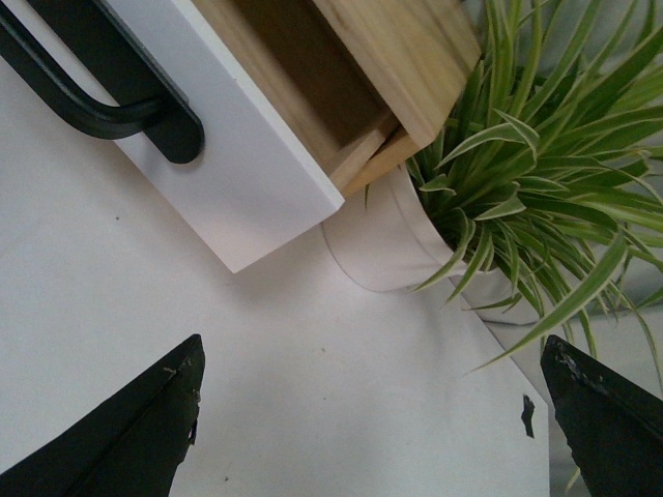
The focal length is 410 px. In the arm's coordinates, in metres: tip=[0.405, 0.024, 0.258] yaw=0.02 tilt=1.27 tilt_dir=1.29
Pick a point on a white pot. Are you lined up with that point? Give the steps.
White pot: pixel (384, 250)
Spot straight below the gripper: (66, 458)
Offset right in the picture ≈ 0.192 m
Offset up in the picture ≈ 0.200 m
Picture right, in the arm's axes = (cos(yaw), sin(yaw)) = (cos(0.02), sin(0.02)) = (1.000, 0.020)
Picture up, in the arm's axes = (-sin(yaw), cos(yaw)) = (-0.020, 1.000)
Move = offset right * picture right + offset up * picture up = 0.192 * (1.000, 0.020) + 0.200 * (-0.020, 1.000) = (0.188, 0.204) m
New position = tip + move = (0.405, 0.024) + (0.188, 0.204) = (0.593, 0.228) m
Distance to move = sqrt(0.188^2 + 0.204^2) = 0.277 m
Lined up (within 0.02 m)? 0.277 >= 0.02, so no
